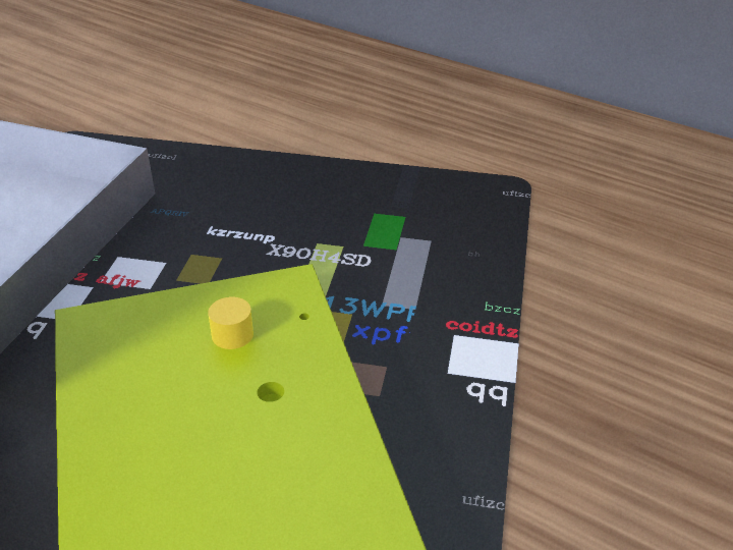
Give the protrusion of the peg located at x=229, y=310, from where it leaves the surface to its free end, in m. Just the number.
0.014

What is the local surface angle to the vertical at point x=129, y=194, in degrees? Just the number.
0

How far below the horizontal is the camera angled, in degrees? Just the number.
39

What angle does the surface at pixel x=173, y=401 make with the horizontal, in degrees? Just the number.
0

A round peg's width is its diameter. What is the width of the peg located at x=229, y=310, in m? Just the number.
0.018

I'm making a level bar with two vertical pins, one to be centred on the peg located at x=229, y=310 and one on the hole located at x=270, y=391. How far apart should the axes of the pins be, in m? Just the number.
0.040

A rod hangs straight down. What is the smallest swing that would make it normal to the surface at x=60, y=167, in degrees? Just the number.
90

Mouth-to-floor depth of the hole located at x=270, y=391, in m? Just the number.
0.007

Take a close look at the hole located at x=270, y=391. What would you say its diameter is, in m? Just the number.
0.011

